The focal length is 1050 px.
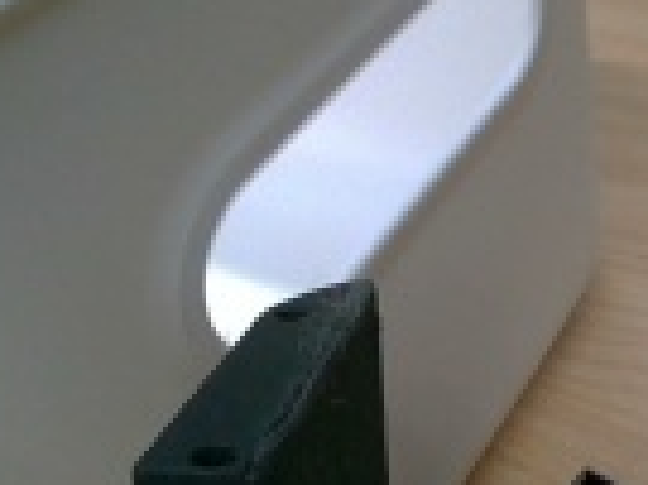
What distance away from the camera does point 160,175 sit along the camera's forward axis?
12.1 cm

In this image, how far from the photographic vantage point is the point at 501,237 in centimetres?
19.2

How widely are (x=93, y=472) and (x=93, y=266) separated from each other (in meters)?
0.022

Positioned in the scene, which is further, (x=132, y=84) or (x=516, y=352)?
(x=516, y=352)

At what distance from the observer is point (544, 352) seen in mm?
229

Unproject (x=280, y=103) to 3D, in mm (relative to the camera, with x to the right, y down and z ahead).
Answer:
(-4, -17, 132)

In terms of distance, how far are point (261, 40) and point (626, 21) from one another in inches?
9.68

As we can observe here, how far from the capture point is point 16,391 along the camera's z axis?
0.118 m

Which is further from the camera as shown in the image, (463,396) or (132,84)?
(463,396)

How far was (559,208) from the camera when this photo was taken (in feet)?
0.693

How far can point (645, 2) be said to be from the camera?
1.137 ft

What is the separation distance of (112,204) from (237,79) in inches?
0.80

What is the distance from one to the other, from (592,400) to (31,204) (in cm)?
15.5

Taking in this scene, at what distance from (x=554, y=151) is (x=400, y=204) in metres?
0.052

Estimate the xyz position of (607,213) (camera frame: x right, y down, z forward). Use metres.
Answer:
(0.076, -0.008, 0.276)

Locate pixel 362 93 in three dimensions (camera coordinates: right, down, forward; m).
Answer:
(0.012, -0.040, 0.292)

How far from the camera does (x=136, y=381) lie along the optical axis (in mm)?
128

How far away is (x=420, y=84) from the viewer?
270 millimetres

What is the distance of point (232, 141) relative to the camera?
5.02 inches

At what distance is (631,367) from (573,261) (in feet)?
0.101
